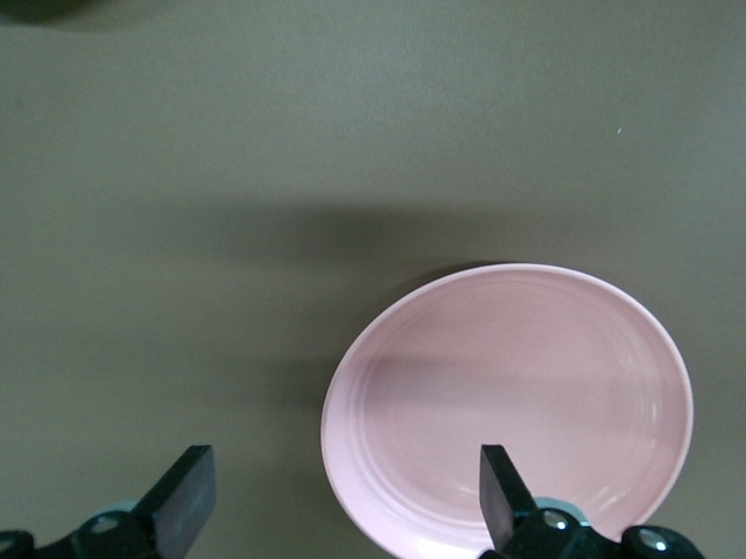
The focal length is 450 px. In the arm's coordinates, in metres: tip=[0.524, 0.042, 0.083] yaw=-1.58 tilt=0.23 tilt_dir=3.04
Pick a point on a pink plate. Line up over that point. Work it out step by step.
Pink plate: pixel (537, 360)
Going straight down, the gripper lands at: (360, 354)
Error right in the picture ≈ 0.099 m
Error up in the picture ≈ -0.011 m
Picture right, in the arm's axes = (cos(yaw), sin(yaw)) = (cos(-1.58), sin(-1.58)) = (-0.009, -1.000)
Picture up, in the arm's axes = (-sin(yaw), cos(yaw)) = (1.000, -0.009)
Move = error right × picture right + error up × picture up = 0.099 × (-0.009, -1.000) + (-0.011) × (1.000, -0.009) = (-0.012, -0.099) m
Goal = tip + move = (0.524, 0.042) + (-0.012, -0.099) = (0.512, -0.057) m
Distance to move = √((-0.012)² + (-0.099)²) = 0.100 m
Lined up before the move (within 0.02 m)? 0.100 ≥ 0.02, so no
